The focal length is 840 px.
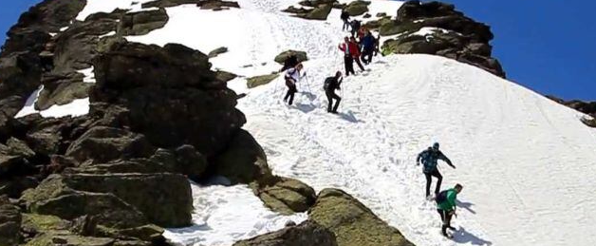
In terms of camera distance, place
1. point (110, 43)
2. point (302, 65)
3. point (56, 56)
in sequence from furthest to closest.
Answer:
1. point (56, 56)
2. point (302, 65)
3. point (110, 43)

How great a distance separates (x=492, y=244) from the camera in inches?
1006

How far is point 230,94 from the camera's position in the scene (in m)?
29.9

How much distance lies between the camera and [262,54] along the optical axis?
51044 mm

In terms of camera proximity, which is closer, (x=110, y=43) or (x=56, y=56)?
(x=110, y=43)

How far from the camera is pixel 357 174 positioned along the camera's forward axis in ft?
97.8

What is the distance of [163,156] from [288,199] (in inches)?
157

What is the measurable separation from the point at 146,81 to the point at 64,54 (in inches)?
1056

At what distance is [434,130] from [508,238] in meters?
10.3

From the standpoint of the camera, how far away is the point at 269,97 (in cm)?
3818

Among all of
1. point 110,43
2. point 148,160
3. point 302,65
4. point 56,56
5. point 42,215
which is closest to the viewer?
point 42,215

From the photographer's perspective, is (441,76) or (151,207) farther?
(441,76)

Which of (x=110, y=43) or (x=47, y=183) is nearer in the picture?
(x=47, y=183)

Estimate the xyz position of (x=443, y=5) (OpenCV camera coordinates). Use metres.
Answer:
(12.57, -10.15, 72.23)

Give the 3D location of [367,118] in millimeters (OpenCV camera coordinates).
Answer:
(3062, -208, 36753)

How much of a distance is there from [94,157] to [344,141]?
37.6 feet

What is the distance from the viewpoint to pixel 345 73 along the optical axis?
43.5 meters

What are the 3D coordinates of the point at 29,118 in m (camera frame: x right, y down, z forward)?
(-9.12, -0.16, 28.60)

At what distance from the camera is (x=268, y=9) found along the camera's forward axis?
252 ft

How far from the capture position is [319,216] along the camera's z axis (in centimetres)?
2334

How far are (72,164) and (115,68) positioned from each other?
5.34m

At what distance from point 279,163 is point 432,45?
3025 cm

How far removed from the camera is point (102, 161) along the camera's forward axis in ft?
81.3
